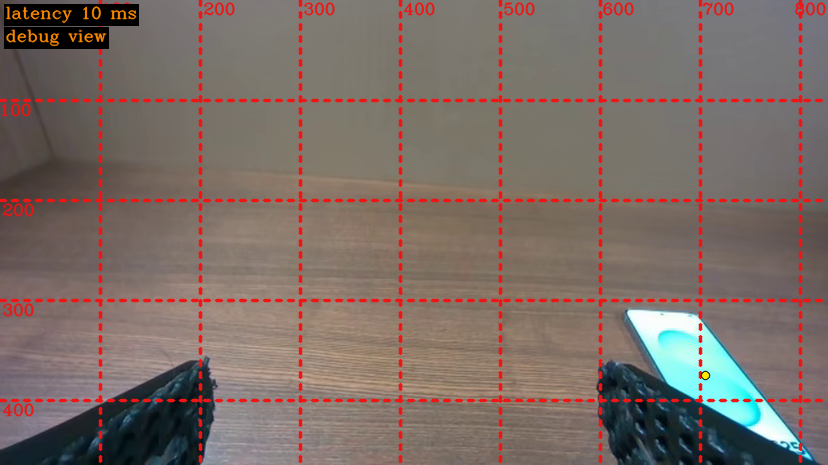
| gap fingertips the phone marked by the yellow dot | 0.331 metres |
